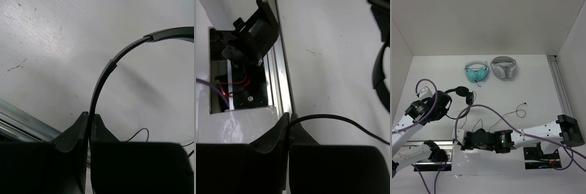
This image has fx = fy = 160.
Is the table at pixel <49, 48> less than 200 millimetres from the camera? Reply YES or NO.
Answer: NO.
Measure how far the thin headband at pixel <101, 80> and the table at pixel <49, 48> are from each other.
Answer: 210 millimetres.
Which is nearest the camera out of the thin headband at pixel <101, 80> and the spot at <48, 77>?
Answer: The thin headband at pixel <101, 80>.
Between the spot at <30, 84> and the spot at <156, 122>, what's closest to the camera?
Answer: The spot at <30, 84>.
